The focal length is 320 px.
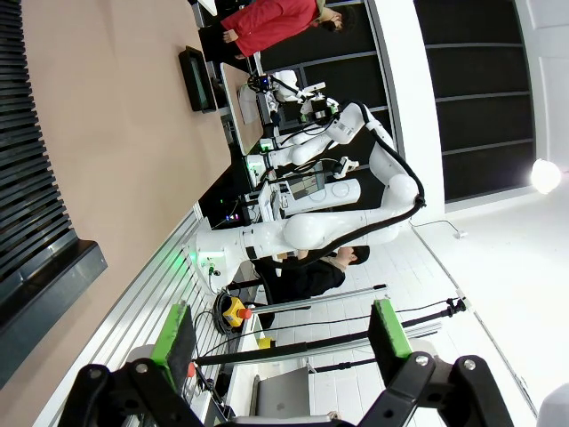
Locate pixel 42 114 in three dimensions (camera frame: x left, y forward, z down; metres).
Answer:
(0.264, 0.268, -0.114)

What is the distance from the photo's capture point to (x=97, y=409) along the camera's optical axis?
76mm

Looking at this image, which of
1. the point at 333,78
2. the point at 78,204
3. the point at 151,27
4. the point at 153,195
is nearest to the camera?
the point at 78,204

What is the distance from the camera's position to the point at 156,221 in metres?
0.505

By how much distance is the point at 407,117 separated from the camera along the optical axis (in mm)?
4276

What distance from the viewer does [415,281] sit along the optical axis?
148.90 inches

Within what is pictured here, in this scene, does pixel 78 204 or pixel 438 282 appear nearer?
pixel 78 204

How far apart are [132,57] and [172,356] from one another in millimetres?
566

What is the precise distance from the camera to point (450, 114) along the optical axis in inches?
174.89

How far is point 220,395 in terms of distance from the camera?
805 millimetres

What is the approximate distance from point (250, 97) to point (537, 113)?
504.2 centimetres

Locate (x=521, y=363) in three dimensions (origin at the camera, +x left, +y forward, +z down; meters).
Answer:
(-2.134, 2.110, 1.303)

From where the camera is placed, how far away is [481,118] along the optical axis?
4416 millimetres

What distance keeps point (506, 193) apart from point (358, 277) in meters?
3.242

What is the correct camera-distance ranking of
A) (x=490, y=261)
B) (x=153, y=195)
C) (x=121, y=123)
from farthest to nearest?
(x=490, y=261) > (x=153, y=195) > (x=121, y=123)

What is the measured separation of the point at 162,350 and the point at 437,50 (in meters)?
5.305

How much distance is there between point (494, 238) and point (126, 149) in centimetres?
475.6

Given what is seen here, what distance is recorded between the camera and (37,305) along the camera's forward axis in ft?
0.625

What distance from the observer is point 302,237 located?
0.915 m

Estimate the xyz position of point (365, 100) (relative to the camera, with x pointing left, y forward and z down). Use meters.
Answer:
(-1.209, 4.430, -1.743)

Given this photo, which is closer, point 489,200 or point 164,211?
point 164,211

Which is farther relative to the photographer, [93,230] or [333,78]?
[333,78]

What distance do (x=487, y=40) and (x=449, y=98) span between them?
1.298m
